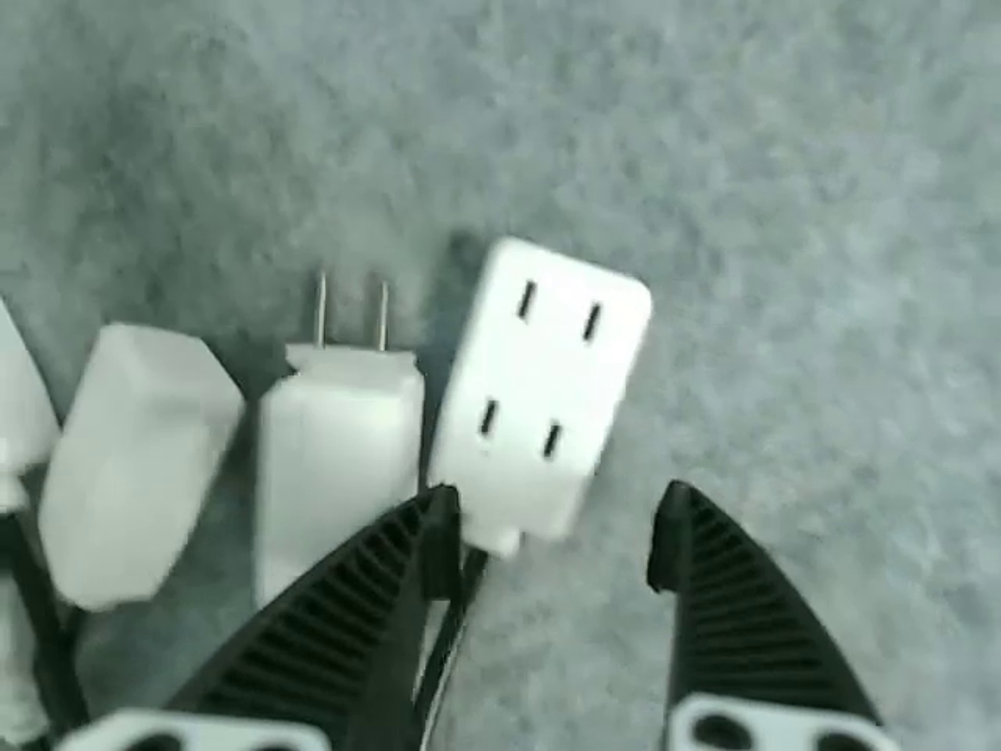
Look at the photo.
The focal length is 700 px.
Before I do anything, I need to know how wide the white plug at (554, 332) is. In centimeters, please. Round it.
3 centimeters
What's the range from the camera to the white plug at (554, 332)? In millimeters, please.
126 millimeters
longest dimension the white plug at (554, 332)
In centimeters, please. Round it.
6 centimeters
